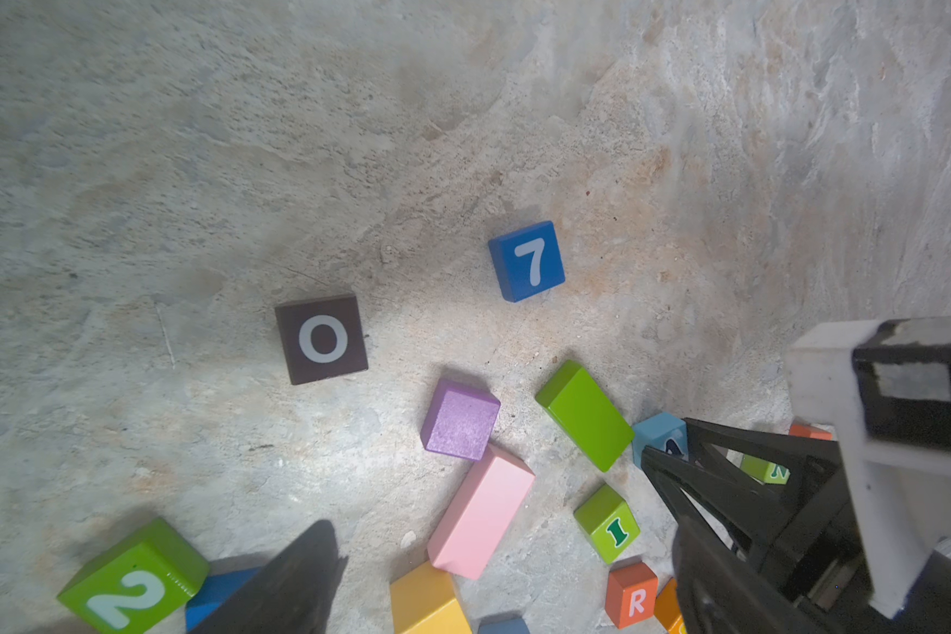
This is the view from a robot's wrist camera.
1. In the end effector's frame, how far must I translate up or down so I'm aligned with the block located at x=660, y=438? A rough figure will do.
down: 3 inches
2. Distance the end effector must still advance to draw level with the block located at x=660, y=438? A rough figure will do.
4 inches
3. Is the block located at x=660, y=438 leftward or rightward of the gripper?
right
